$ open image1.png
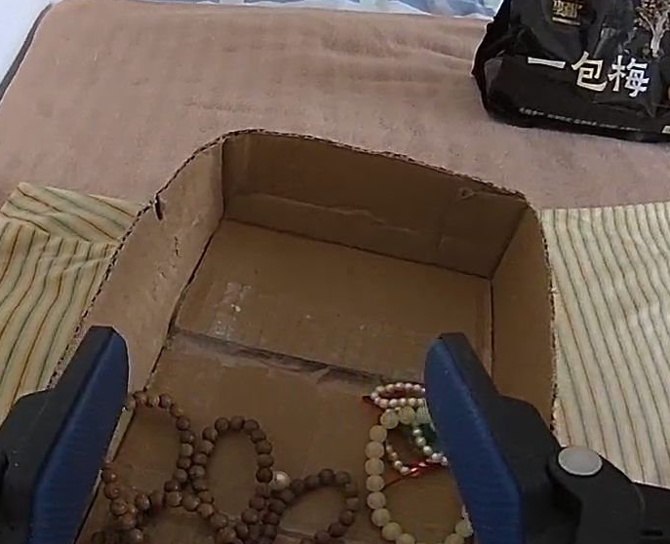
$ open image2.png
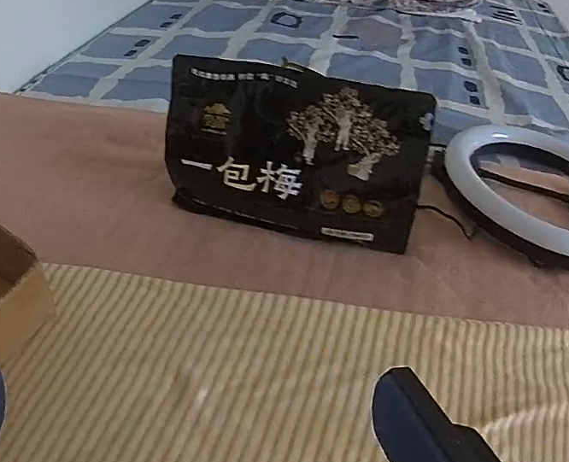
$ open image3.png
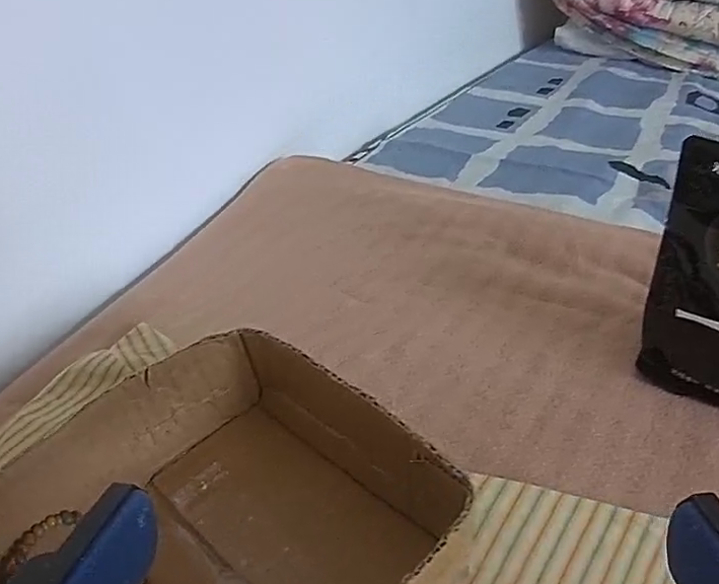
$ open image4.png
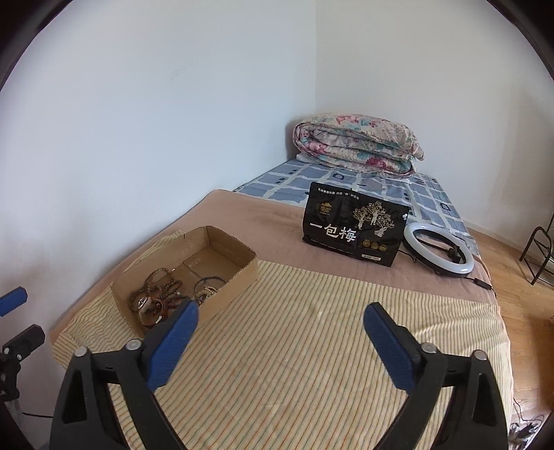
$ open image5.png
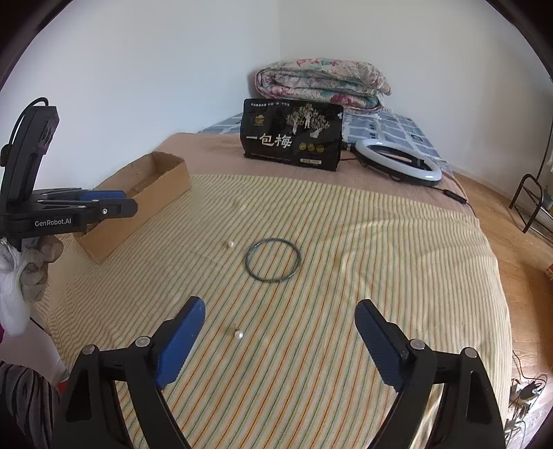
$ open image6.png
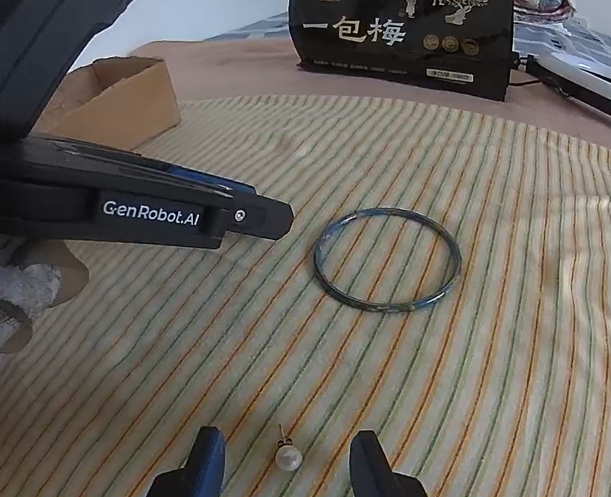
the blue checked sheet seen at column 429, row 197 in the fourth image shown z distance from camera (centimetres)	89
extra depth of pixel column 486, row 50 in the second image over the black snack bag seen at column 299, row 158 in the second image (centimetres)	45
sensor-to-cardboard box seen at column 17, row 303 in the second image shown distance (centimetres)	34
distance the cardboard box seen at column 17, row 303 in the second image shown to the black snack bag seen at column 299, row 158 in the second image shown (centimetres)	26
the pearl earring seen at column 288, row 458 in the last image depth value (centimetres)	12
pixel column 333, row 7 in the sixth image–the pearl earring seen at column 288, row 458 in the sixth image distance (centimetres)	43
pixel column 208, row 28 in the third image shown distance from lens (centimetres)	50
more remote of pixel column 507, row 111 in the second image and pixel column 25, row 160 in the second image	pixel column 507, row 111 in the second image
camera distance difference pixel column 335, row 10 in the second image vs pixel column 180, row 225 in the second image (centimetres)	56
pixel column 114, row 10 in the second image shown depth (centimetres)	99
